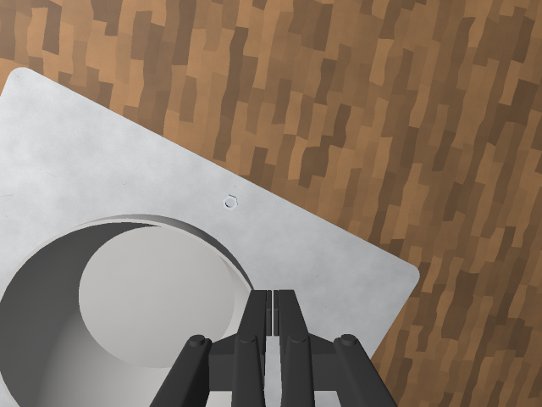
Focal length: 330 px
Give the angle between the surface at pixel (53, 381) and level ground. about 77 deg
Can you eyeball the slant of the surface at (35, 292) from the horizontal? about 74 deg
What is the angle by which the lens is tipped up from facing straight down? about 12 deg
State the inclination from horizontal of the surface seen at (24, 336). about 78 deg
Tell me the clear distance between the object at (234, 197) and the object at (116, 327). about 31 millimeters
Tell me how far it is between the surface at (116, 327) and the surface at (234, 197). about 176 millimeters
